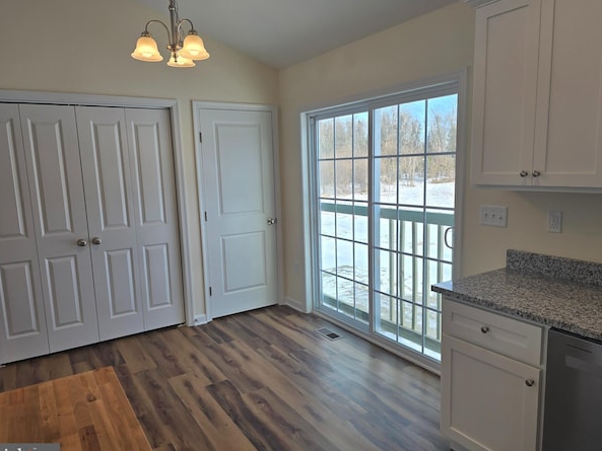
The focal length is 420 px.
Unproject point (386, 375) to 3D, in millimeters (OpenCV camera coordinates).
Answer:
(608, 1071, 2982)

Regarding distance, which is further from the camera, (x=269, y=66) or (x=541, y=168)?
(x=269, y=66)

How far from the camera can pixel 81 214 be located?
349 centimetres

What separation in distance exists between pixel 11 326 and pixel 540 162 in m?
3.83

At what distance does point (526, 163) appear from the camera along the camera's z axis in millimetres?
1993

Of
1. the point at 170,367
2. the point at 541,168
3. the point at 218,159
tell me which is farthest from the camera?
the point at 218,159

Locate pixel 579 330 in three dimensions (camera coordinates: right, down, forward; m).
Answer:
(1.03, 0.39, 1.54)

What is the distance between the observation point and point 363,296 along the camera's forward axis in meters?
3.71

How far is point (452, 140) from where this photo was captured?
107 inches

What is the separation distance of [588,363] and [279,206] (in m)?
3.26

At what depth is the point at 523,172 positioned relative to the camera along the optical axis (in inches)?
78.8

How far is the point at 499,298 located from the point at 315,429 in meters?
1.29

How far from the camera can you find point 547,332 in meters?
1.65

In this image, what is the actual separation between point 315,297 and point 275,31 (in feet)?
8.27

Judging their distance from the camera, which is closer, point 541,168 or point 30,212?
point 541,168

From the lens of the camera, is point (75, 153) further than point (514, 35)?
Yes

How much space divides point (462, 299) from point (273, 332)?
7.25ft

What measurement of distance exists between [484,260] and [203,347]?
2358 millimetres

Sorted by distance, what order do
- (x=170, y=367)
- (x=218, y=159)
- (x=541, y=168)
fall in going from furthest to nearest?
(x=218, y=159)
(x=170, y=367)
(x=541, y=168)

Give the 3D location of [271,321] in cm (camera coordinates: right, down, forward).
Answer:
(-29, 95, 412)

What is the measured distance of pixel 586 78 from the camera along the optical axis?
5.71 ft

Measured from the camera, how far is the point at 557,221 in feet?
7.14

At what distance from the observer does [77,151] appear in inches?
135
